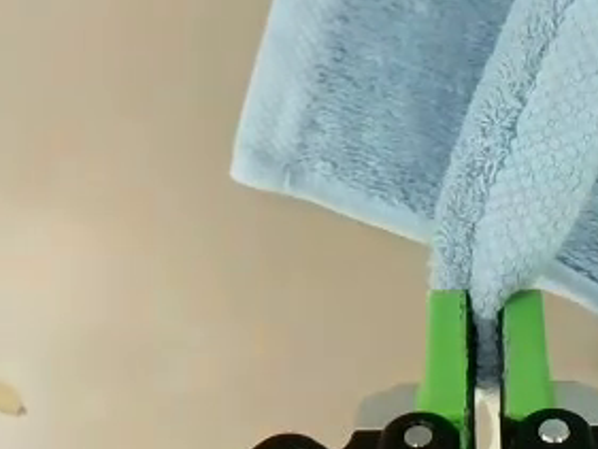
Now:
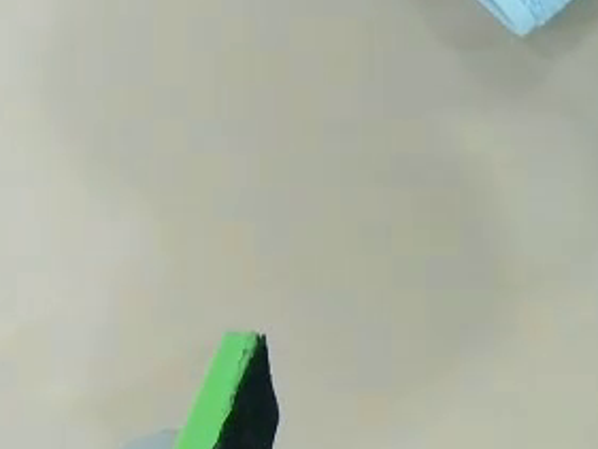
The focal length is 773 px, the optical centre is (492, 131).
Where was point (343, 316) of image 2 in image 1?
out of view
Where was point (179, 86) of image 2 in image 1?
out of view
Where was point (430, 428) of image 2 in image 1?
out of view
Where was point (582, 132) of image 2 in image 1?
out of view
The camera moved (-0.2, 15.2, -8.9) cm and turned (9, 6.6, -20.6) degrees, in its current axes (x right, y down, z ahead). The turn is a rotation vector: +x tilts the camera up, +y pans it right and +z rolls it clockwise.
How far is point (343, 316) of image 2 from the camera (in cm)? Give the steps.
Same point in image 1: out of view, so can't triangulate
Estimated depth ≈ 30.8 cm
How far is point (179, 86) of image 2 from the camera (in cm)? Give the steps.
Same point in image 1: out of view, so can't triangulate
Estimated depth ≈ 30.3 cm
